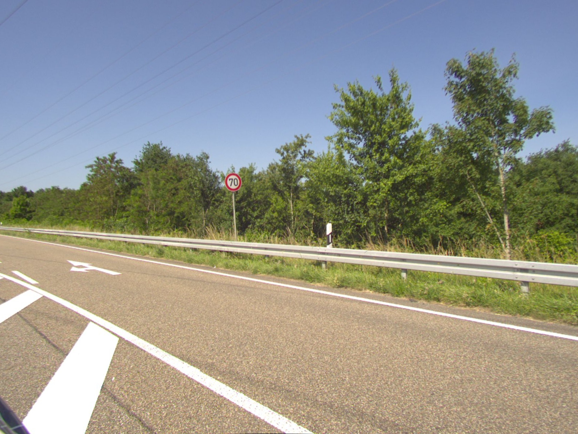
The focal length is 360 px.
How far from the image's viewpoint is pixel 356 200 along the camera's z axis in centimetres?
1207

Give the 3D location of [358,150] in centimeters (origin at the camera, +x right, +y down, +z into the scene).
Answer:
(245, -227, 1289)

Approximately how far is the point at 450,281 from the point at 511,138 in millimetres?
6889

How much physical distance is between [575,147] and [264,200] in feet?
194

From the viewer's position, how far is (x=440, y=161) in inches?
446

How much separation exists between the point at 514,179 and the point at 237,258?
8659 mm

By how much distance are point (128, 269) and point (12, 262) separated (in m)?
5.69

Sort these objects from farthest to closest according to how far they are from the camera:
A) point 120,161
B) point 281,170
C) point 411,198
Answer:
1. point 120,161
2. point 281,170
3. point 411,198

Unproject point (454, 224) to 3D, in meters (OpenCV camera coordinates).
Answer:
(7.95, 0.34, 17.71)

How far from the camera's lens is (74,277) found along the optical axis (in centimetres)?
927

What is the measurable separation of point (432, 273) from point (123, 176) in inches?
1605

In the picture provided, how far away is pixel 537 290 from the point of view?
5.87 metres

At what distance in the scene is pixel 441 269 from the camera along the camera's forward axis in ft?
21.6

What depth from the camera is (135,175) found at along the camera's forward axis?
1599 inches

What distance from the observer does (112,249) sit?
54.7 ft

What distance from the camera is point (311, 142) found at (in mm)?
17466

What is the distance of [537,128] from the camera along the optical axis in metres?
10.9

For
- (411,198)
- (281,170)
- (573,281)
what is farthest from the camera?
(281,170)

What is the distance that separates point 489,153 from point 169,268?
394 inches

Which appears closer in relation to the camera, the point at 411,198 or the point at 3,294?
the point at 3,294

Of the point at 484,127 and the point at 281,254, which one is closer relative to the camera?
the point at 281,254

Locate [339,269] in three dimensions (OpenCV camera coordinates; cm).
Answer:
(113, 116, 825)

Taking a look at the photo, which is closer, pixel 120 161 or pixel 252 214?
pixel 252 214
